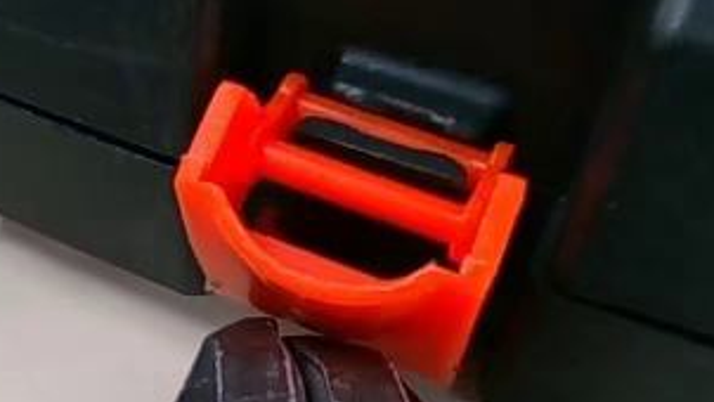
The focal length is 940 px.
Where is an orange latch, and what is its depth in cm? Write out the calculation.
Pixel: (358, 225)
Edge pixels: (189, 149), (495, 271)
Apparent span = sqrt((495 - 189)**2 + (271 - 149)**2) = 329 px
True span ~ 2.7 cm
Depth = focal length * true span / apparent span = 940 * 2.7 / 329 = 7.7 cm
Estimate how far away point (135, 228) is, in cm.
11.3
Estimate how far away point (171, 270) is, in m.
0.12
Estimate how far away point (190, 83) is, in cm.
8.7
